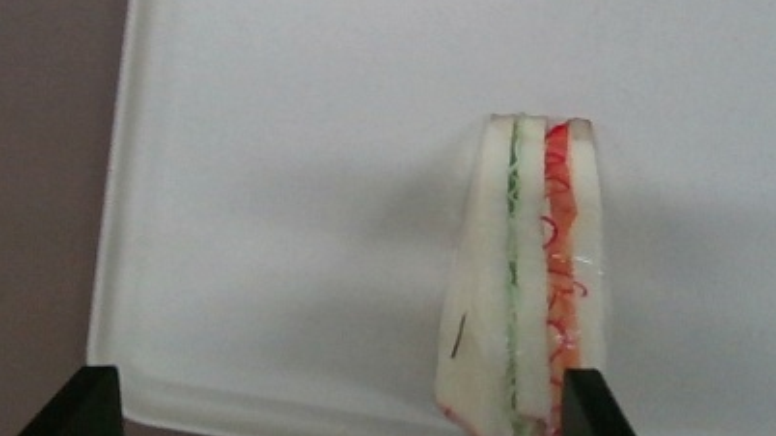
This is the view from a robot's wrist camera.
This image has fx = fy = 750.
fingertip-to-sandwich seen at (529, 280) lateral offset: Right by 6 centimeters
